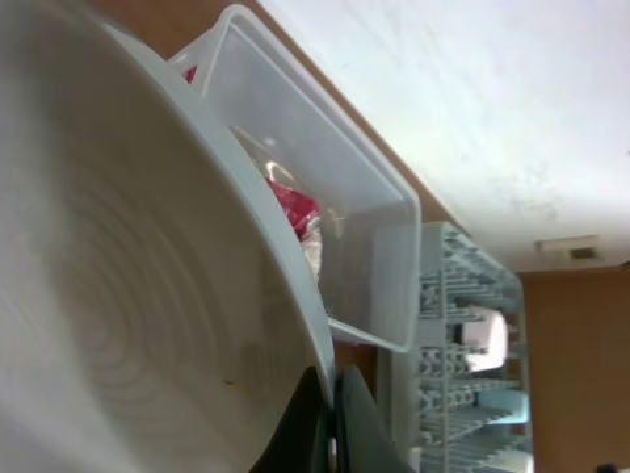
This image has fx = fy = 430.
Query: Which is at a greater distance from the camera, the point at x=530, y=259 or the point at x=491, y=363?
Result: the point at x=530, y=259
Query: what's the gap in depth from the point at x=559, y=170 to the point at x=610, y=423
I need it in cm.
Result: 26.0 cm
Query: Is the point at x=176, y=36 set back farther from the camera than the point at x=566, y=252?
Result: no
